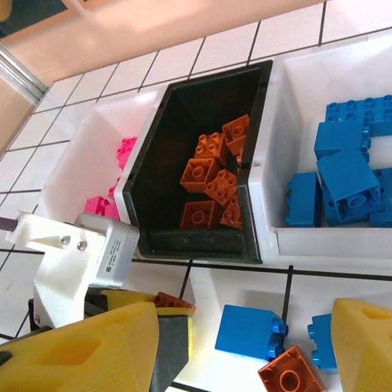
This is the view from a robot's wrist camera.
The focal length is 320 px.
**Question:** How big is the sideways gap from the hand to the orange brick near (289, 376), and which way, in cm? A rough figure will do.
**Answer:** right: 3cm

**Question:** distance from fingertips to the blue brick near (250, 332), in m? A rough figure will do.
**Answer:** 0.14m

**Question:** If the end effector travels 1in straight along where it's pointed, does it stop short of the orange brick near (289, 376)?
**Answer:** yes

